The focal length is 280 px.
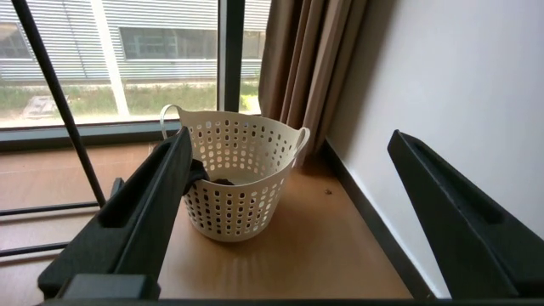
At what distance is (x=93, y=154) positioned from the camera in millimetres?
1150

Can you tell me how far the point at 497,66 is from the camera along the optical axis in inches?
25.49

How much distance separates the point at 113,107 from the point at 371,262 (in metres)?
1.242

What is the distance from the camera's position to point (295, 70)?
1.093 meters

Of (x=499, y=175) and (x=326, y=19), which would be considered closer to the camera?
(x=499, y=175)

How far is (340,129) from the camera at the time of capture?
126.1cm

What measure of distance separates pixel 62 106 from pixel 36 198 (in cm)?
53.3

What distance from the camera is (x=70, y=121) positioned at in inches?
26.15

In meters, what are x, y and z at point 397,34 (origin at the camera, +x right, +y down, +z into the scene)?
(0.417, -0.400, 0.906)

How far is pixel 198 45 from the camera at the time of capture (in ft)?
3.865

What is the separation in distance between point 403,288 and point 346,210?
328 mm

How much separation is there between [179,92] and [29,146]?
0.656m

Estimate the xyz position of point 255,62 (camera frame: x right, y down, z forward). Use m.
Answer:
(-0.074, -0.425, 1.267)

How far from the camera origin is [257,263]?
0.871 m

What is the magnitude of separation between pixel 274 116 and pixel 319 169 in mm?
315

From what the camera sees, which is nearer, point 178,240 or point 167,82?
point 178,240

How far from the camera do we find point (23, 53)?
1.018m

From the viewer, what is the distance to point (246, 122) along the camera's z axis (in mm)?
1033

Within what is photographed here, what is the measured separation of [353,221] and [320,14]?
76.7 cm

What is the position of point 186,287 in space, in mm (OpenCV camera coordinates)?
(-245, 383, 790)
